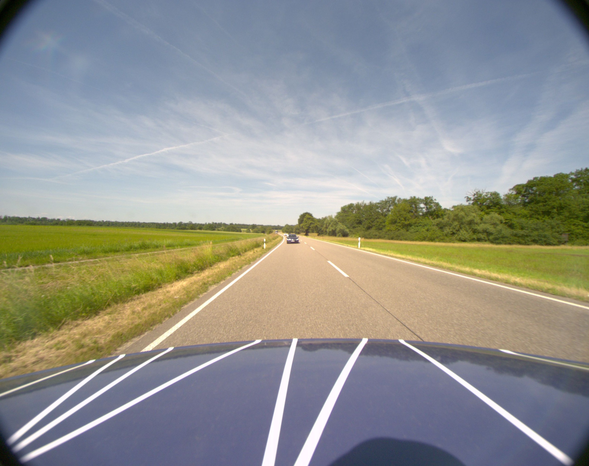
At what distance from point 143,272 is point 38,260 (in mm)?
8236

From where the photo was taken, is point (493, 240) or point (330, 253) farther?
point (493, 240)

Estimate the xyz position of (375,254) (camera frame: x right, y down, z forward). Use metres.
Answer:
(6.10, 1.42, 15.72)

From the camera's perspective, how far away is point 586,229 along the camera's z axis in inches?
2372

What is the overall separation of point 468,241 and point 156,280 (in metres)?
87.0

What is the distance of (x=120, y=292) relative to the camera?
17.7 feet

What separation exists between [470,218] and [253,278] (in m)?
84.7

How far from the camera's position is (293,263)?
37.1 feet

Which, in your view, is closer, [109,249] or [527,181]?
[109,249]

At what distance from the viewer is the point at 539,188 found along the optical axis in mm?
68393

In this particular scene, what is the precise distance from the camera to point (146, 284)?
251 inches

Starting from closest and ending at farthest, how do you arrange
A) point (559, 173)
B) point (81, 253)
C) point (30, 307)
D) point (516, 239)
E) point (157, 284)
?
1. point (30, 307)
2. point (157, 284)
3. point (81, 253)
4. point (516, 239)
5. point (559, 173)

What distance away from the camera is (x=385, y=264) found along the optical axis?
1041 centimetres

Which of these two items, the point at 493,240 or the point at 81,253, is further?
the point at 493,240

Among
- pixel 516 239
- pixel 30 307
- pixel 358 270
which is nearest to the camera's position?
pixel 30 307

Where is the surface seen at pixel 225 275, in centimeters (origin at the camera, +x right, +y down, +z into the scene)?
(-287, 165, 839)

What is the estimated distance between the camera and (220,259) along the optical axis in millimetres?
12677

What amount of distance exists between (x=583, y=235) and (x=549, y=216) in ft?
28.3

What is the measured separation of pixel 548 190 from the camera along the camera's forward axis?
66012 mm

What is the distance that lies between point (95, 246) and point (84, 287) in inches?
503

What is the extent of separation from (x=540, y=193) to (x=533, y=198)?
337 cm

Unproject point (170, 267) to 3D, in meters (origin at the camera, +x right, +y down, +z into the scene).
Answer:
(-4.71, 1.20, 7.80)

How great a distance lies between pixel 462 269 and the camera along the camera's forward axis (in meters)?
9.54
